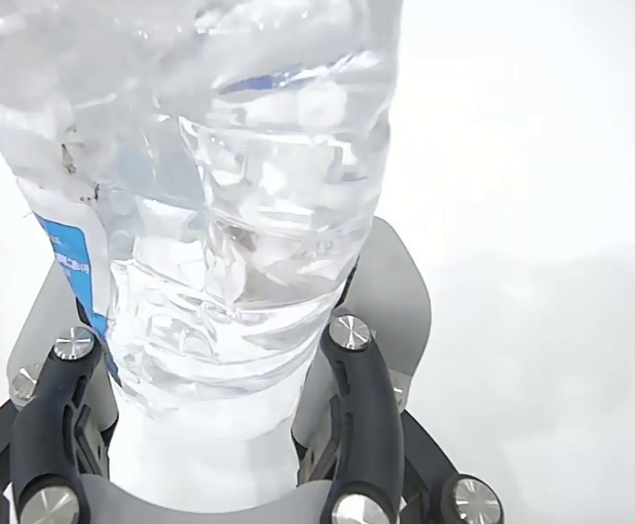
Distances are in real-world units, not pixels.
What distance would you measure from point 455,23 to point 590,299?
199 millimetres

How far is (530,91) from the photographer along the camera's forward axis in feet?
0.729

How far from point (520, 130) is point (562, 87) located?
31mm

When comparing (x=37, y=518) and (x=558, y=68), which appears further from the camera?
(x=558, y=68)

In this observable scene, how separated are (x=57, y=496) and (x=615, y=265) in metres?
0.177

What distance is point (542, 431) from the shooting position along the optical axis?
143mm

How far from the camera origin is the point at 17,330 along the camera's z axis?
0.247 meters

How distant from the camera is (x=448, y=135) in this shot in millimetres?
224

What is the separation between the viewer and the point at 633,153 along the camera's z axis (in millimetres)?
185

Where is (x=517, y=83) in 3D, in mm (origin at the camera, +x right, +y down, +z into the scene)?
(97, -87, 228)

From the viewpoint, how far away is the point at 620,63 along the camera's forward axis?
212 millimetres

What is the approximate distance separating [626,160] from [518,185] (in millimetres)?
39

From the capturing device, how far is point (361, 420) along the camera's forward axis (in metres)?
0.077

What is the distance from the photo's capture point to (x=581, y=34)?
0.231 meters

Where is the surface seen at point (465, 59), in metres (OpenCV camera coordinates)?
(0.081, -0.112, 0.252)

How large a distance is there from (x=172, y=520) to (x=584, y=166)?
19.5cm

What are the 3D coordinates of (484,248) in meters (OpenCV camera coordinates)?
(0.062, -0.004, 0.183)

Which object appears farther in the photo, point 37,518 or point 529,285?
point 529,285

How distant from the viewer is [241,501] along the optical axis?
0.160 m
